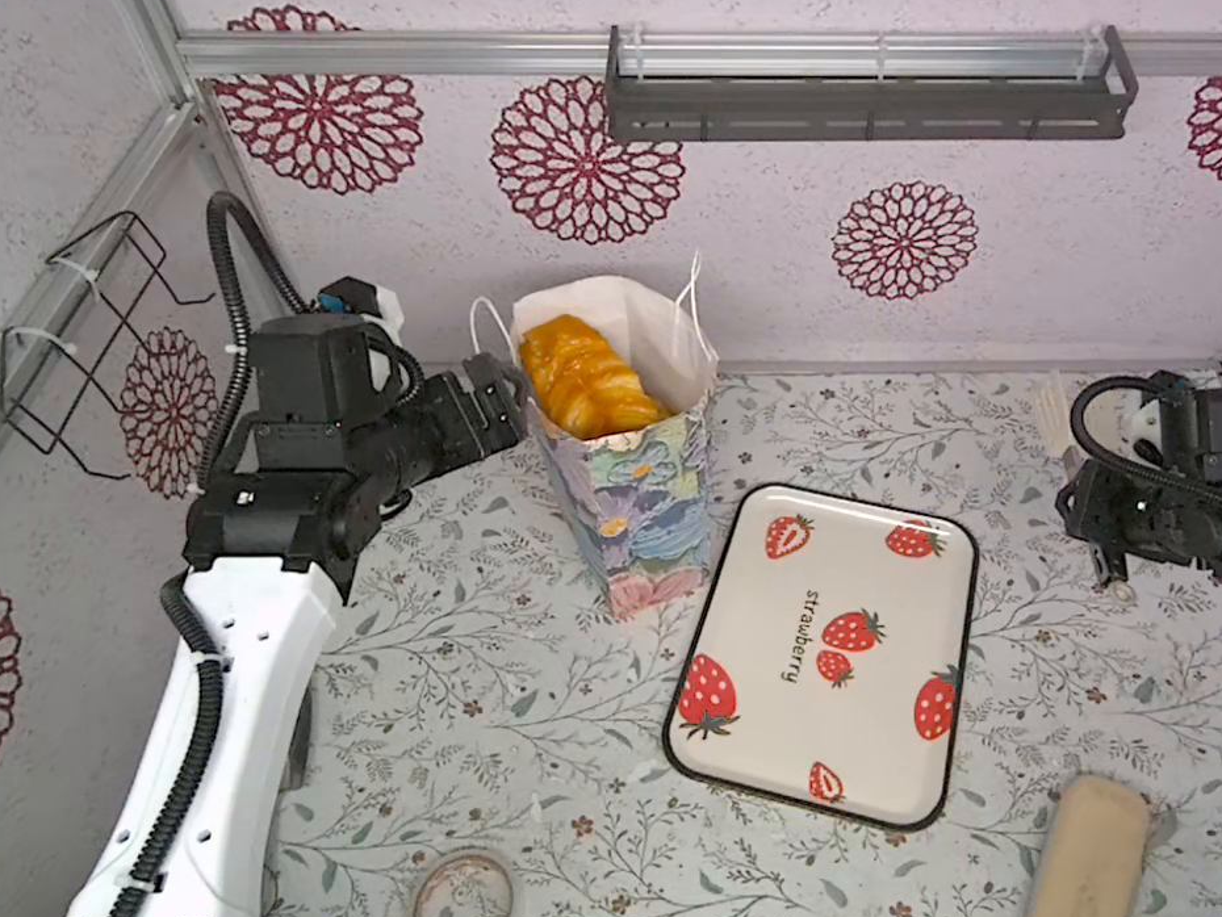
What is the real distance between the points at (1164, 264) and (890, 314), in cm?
33.0
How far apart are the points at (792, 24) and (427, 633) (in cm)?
70.9
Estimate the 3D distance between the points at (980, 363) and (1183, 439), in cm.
60.9
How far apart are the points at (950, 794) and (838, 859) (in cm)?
11.9
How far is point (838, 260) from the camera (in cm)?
117.4
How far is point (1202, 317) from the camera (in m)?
1.239
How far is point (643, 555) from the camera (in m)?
0.948
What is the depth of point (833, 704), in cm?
95.0
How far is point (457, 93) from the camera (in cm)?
99.6
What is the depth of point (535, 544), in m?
1.078
